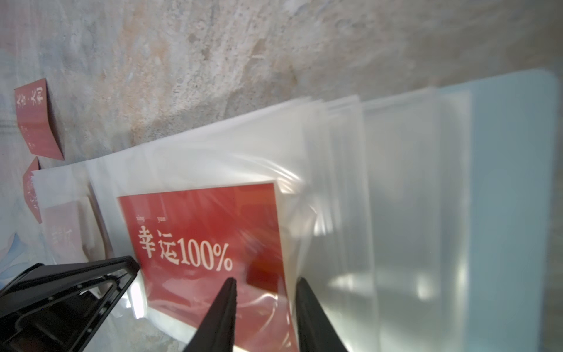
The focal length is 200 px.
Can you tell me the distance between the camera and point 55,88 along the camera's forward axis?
0.230 m

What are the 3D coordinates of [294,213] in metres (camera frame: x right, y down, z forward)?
(0.012, 0.017, 0.095)

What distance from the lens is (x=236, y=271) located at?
0.116m

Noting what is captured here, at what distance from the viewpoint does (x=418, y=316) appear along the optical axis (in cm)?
8.2

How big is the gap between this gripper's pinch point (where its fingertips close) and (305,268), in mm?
19

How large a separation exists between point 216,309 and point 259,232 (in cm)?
3.9

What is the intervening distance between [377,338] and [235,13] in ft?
0.537

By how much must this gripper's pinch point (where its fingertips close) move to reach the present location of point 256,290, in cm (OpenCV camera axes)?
(-0.8, 1.0, 1.6)

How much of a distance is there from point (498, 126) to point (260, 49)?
0.098 meters

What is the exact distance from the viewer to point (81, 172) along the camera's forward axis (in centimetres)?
19.9

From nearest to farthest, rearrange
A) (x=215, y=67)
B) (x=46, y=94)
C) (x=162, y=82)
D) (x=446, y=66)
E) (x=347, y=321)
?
(x=446, y=66), (x=347, y=321), (x=215, y=67), (x=162, y=82), (x=46, y=94)

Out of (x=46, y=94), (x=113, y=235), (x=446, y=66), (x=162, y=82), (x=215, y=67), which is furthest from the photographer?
(x=46, y=94)

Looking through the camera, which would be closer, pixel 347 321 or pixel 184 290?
pixel 347 321

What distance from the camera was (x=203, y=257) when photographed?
12.8 cm

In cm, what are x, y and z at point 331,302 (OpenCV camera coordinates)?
(3.0, 5.7, 9.6)

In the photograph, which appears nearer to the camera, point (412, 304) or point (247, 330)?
point (412, 304)

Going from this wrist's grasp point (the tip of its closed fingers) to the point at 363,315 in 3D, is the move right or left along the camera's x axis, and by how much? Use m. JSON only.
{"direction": "right", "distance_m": 0.043}

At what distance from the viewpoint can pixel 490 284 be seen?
0.236ft

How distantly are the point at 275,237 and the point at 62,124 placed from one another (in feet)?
0.989

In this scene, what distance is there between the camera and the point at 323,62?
87 millimetres

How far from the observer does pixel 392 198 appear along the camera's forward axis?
7.8 centimetres

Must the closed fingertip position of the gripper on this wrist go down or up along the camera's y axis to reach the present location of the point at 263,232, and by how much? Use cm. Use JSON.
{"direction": "up", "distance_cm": 2.3}

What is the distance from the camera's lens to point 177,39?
0.125m

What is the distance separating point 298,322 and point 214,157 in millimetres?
85

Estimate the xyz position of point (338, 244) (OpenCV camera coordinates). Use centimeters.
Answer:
(3.1, 2.9, 9.0)

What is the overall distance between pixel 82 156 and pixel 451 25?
322 mm

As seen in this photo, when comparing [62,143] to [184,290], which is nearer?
[184,290]
